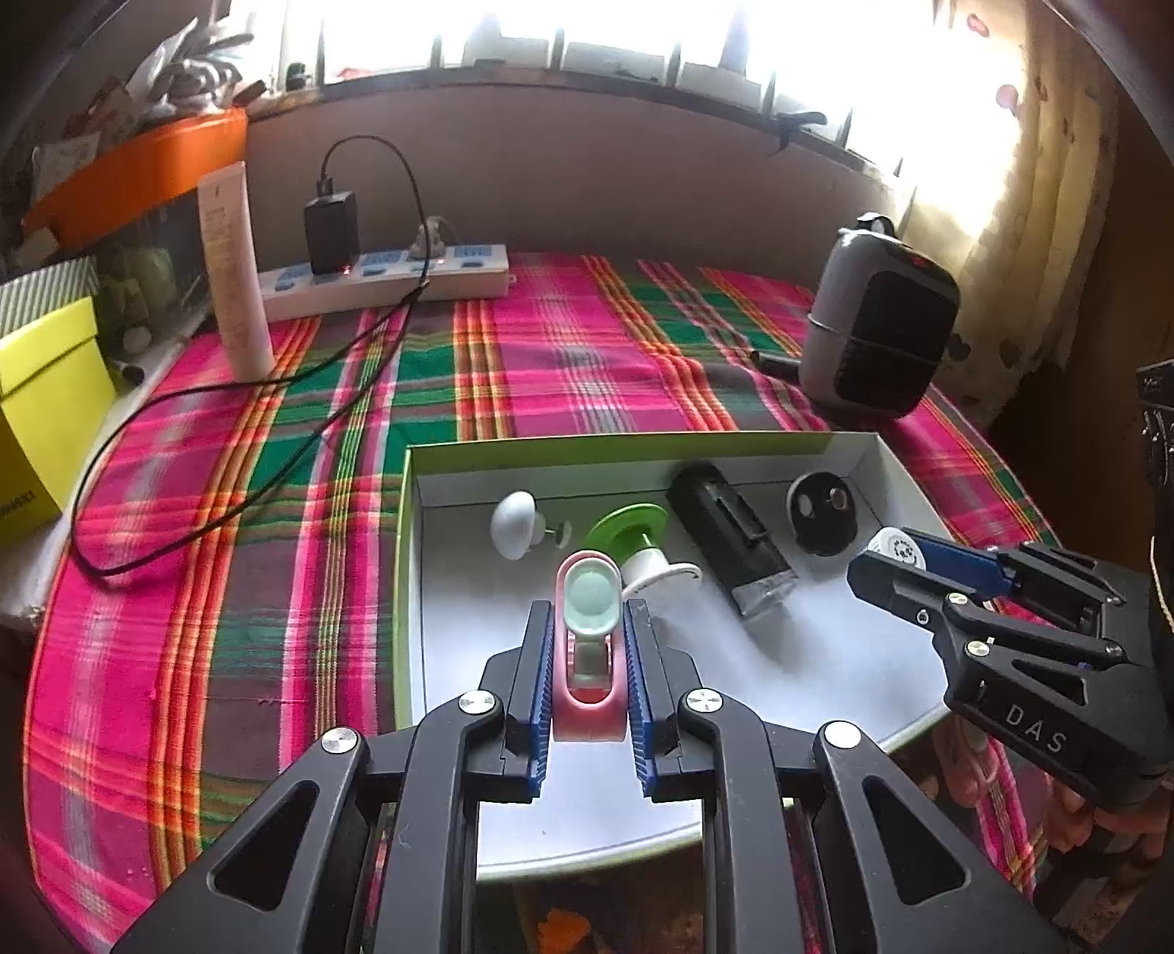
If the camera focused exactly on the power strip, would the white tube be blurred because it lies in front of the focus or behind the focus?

in front of the focus

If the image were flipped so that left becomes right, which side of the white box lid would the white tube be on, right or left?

right

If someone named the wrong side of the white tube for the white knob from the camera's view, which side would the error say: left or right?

left

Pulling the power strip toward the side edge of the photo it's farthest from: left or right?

right

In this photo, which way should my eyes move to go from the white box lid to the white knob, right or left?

left

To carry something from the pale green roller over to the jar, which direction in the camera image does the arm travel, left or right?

right

